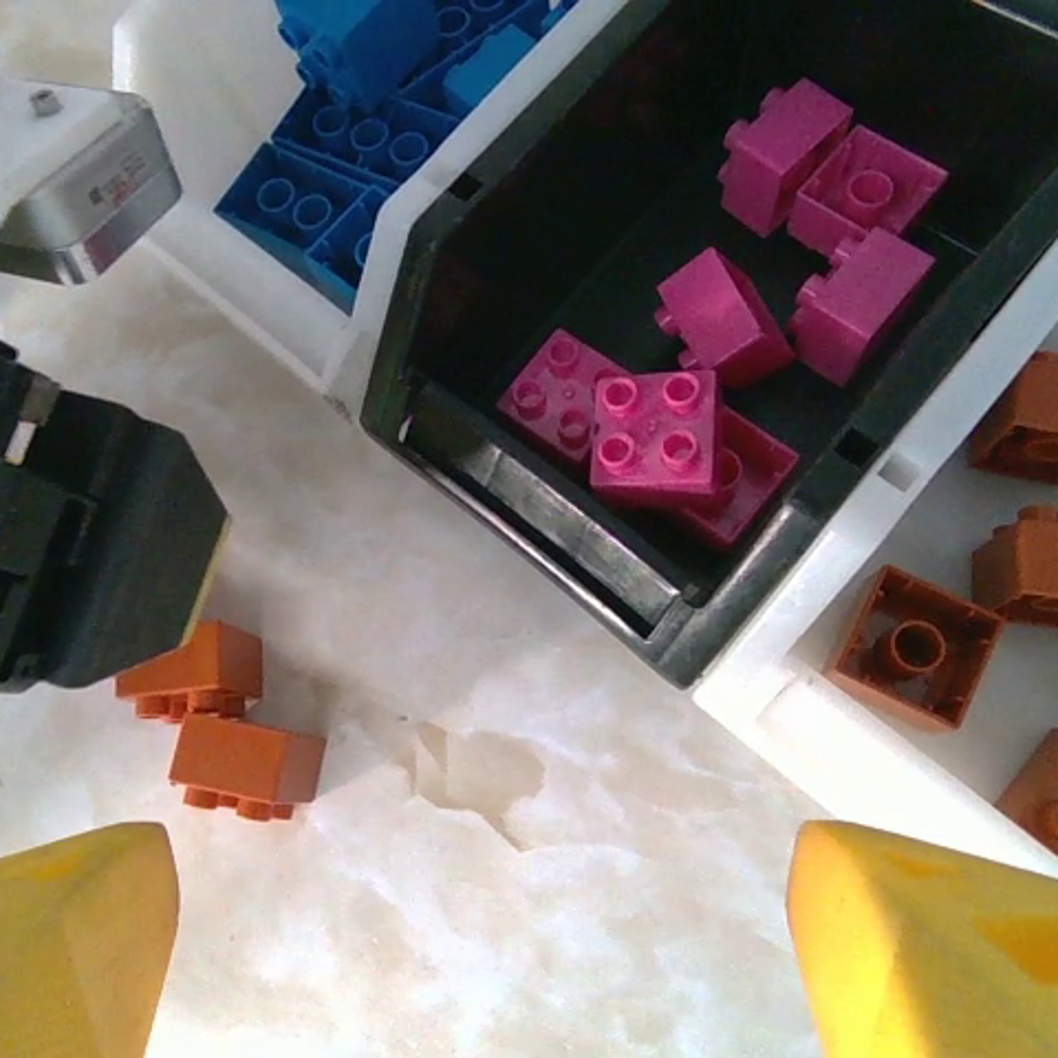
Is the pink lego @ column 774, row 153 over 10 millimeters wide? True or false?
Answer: True
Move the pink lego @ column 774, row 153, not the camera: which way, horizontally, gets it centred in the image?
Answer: Left
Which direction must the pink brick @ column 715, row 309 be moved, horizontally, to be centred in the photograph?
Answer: Left
